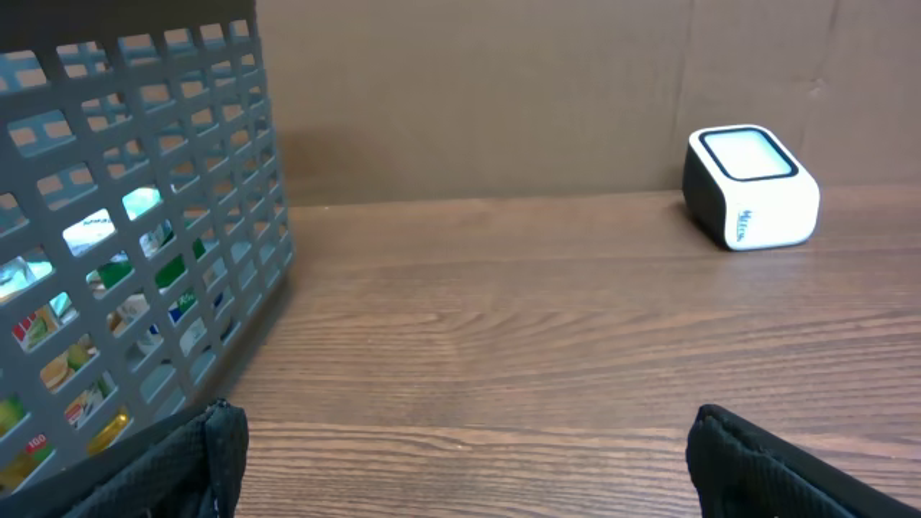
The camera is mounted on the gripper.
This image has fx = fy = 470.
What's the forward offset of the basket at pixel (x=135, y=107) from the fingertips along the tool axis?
6.7 inches
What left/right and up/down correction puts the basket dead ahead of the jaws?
6.4 inches to the left / 1.5 inches up
